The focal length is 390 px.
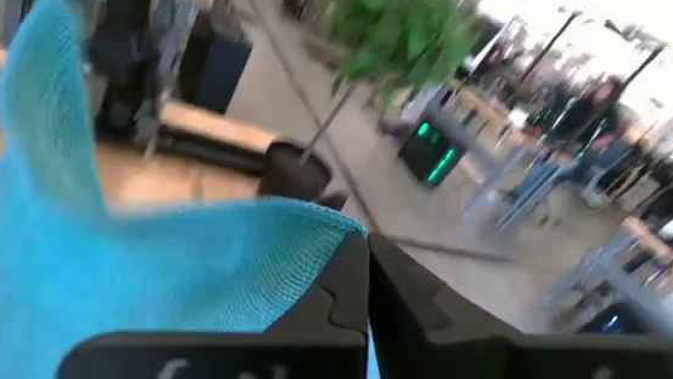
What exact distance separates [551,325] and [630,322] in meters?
0.548

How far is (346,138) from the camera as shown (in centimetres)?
365.4

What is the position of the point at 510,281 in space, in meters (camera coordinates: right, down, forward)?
(1.386, 0.736, 3.148)

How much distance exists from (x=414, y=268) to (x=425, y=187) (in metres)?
3.733

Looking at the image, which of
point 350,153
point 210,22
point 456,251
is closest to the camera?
point 210,22

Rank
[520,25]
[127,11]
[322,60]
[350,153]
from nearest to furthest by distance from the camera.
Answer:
1. [127,11]
2. [350,153]
3. [520,25]
4. [322,60]

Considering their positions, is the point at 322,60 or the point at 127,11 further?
the point at 322,60

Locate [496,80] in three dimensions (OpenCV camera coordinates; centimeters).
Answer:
(161.0, -110.1, 400.0)

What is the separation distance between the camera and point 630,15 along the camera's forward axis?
11.216 feet

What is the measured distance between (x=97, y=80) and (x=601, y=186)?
413.3cm

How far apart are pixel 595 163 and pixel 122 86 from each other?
158.53 inches

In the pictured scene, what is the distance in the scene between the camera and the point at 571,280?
3087 millimetres

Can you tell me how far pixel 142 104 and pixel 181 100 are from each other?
190.8 cm

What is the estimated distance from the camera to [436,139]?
368.9 centimetres

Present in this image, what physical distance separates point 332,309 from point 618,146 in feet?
13.939

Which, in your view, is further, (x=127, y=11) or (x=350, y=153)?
(x=350, y=153)

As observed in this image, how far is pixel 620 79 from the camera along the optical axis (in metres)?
3.410

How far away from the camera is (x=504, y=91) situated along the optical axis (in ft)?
13.018

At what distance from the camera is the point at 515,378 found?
0.036 metres

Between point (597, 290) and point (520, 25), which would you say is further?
point (520, 25)

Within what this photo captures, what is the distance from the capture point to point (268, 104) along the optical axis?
10.475ft

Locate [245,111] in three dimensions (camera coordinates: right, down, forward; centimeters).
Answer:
(-67.2, -57.1, 285.6)

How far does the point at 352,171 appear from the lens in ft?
10.546
